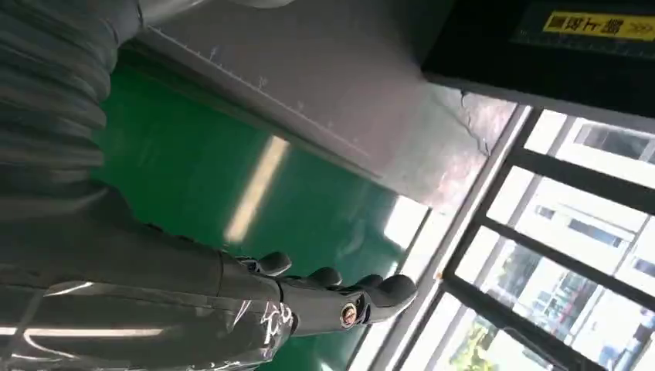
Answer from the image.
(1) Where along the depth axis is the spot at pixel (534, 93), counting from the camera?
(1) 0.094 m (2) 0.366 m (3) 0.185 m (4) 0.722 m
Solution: (2) 0.366 m
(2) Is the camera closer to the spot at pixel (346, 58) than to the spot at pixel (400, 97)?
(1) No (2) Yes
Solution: (2) Yes
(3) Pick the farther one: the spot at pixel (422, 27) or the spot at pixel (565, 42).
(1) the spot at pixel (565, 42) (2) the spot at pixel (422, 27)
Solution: (2) the spot at pixel (422, 27)
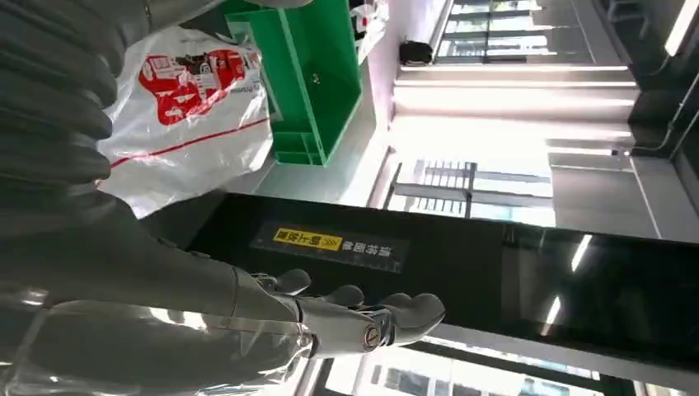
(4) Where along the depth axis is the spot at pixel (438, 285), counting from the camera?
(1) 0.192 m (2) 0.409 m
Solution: (2) 0.409 m
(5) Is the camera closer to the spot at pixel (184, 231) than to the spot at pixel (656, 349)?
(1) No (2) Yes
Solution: (1) No
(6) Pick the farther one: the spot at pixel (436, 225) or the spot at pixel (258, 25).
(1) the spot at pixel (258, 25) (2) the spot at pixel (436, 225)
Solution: (1) the spot at pixel (258, 25)
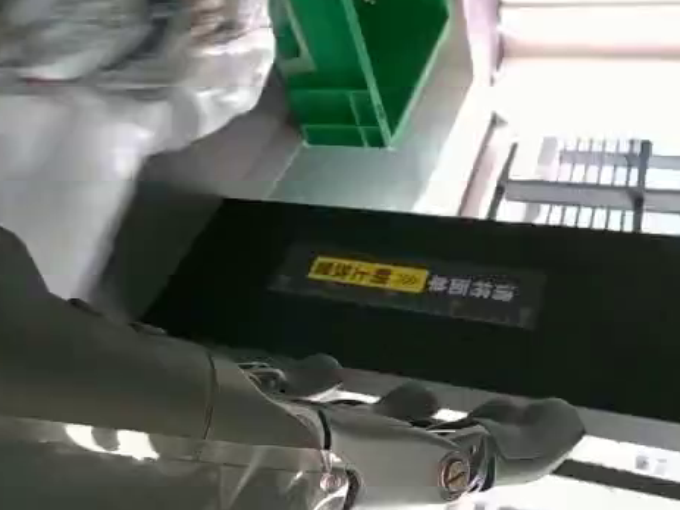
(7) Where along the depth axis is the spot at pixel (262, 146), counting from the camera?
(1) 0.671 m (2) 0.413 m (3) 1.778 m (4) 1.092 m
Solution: (1) 0.671 m
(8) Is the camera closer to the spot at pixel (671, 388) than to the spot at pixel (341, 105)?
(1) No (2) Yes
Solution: (2) Yes
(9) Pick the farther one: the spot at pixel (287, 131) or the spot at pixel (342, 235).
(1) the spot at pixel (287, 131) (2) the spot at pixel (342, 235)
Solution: (1) the spot at pixel (287, 131)
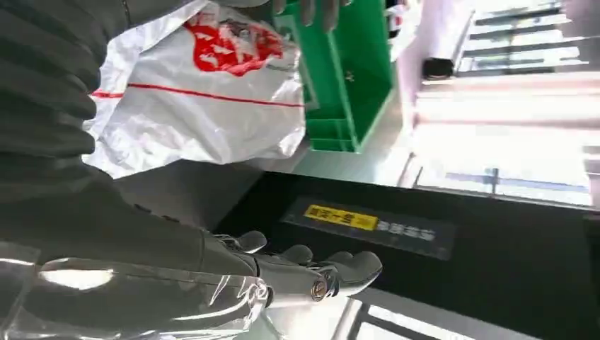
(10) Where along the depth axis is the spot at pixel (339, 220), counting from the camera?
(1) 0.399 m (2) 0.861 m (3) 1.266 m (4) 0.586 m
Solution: (1) 0.399 m
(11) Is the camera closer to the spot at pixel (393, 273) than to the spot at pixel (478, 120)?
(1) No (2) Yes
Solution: (2) Yes
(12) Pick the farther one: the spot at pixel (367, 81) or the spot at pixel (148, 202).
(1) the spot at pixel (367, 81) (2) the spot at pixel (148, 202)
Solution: (1) the spot at pixel (367, 81)
